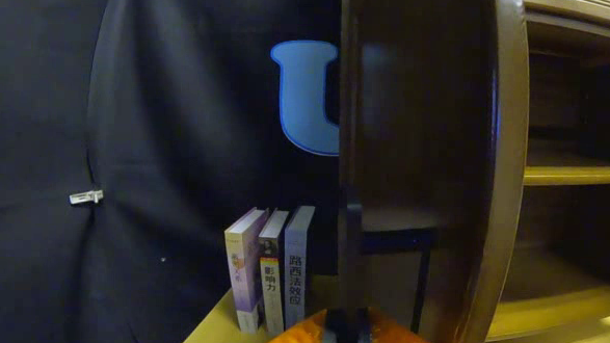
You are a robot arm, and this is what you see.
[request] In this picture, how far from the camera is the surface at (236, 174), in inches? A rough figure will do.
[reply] 32 in
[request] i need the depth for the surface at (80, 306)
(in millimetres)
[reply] 725 mm
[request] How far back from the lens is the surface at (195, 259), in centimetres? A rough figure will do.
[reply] 87 cm
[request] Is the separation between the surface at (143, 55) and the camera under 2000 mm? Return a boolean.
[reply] true
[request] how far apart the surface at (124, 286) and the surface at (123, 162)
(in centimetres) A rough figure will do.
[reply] 43 cm
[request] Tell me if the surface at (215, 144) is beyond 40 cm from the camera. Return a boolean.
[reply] true
